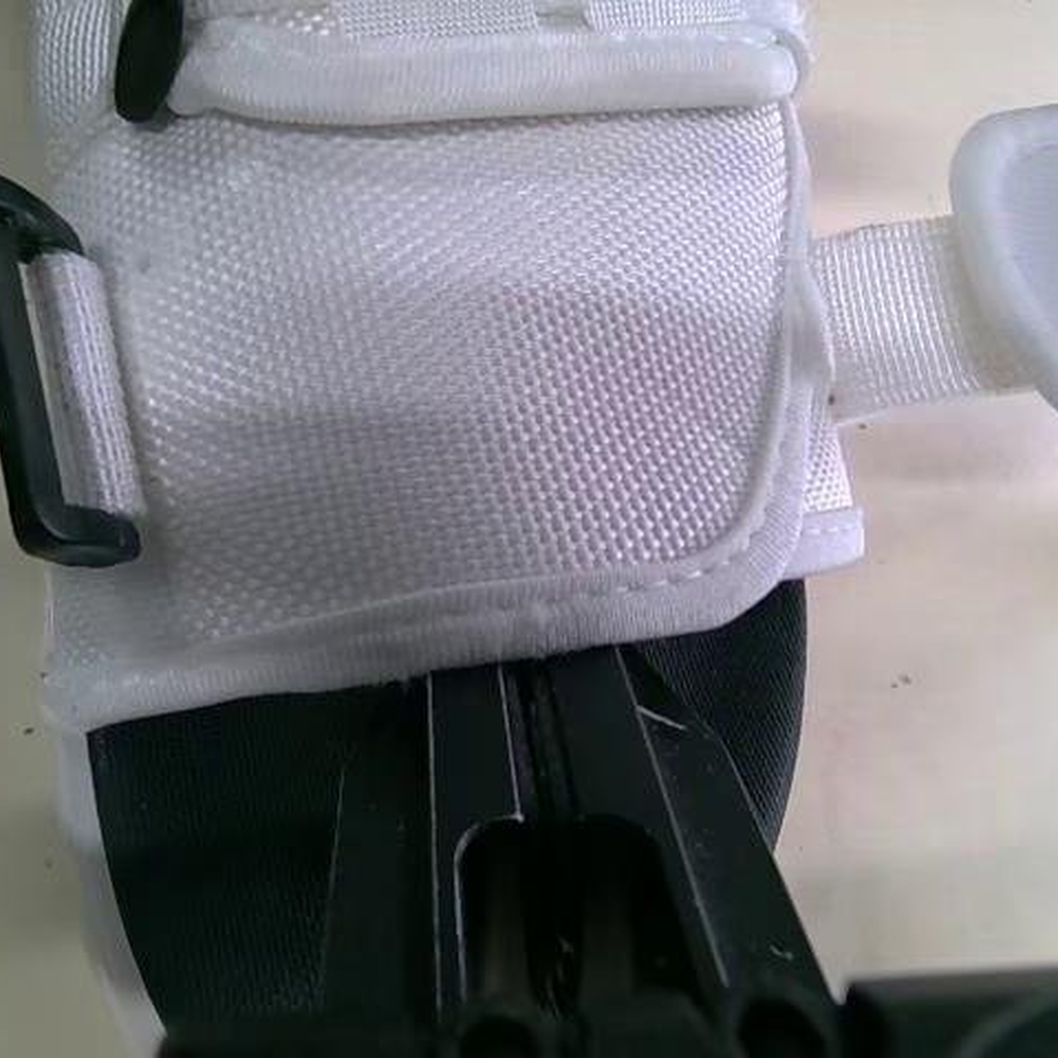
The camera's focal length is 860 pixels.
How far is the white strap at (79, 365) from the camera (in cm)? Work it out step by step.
Real size ≈ 2.6 cm
Edges: (59, 254), (106, 510)
Size in pixels = sqrt((106 - 59)^2 + (510 - 254)^2) = 260 px
Depth = focal length * real size / size in pixels = 860 * 2.6 / 260 = 8.6 cm
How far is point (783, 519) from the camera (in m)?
0.084
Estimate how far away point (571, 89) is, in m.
0.090
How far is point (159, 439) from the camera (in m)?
0.083
